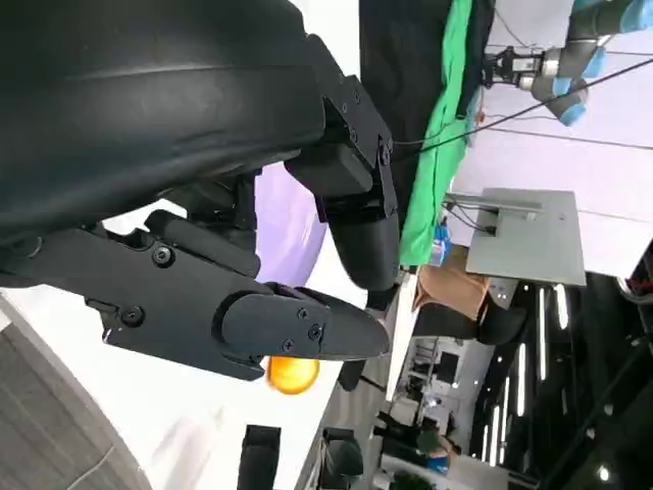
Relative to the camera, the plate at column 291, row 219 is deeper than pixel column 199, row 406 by 0.11 metres.
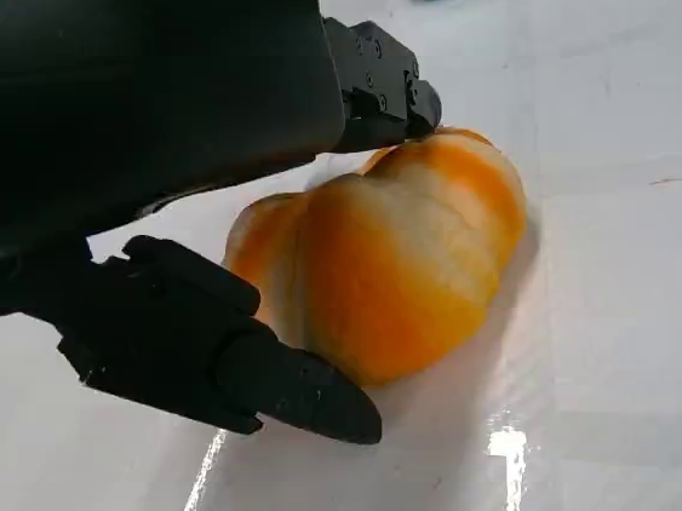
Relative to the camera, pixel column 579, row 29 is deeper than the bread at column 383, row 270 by 0.11 metres.
